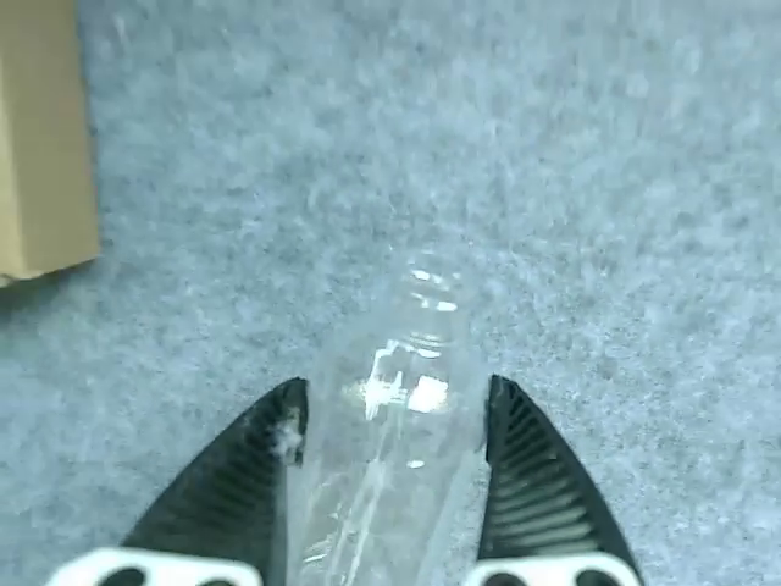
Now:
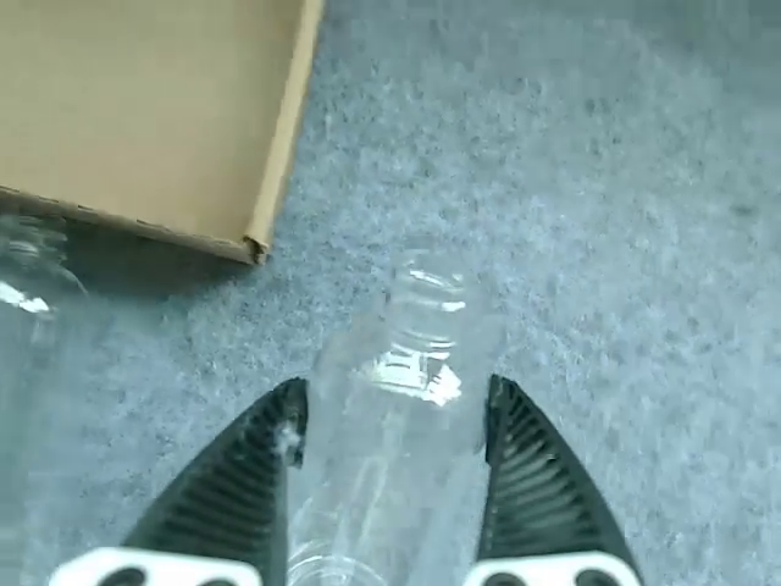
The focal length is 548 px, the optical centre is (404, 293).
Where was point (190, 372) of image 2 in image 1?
[67, 392]
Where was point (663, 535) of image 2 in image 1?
[679, 465]
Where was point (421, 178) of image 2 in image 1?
[279, 77]
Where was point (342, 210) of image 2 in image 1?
[181, 153]
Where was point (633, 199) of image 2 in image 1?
[615, 22]
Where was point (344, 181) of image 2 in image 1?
[170, 111]
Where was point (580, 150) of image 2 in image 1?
out of view
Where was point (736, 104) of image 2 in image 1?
out of view
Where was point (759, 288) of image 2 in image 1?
out of view
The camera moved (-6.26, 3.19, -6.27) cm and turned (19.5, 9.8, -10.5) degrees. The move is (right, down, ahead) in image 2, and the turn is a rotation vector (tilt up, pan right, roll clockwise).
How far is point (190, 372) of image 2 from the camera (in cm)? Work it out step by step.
In image 1: (67, 392)
Lens distortion: small
Corrected for the turn = (67, 392) rotated by (-19.5, -9.8, 10.5) degrees = (-170, 542)
Parallax in x = -170 - 190 = -360 px
Pixels from centre = -170 - 404 = -574 px
Depth = (focal length * move right - pixels from centre * move ahead) / parallax = (548 * (-6.26) - (-574) * (-6.27)) / (-360) = (-3430.48 - 3598.98) / (-360) = -7029.46 / (-360) = 19.5 cm
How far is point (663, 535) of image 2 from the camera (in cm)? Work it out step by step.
In image 1: (679, 465)
Lens distortion: small
Corrected for the turn = (679, 465) rotated by (-19.5, -9.8, 10.5) degrees = (554, 731)
Parallax in y = 731 - 535 = 196 px
Pixels from centre = 731 - 293 = 438 px
Depth = (focal length * move down - pixels from centre * move ahead) / parallax = (548 * 3.19 - 438 * (-6.27)) / 196 = (1748.12 - (-2746.26)) / 196 = 4494.38 / 196 = 22.9 cm
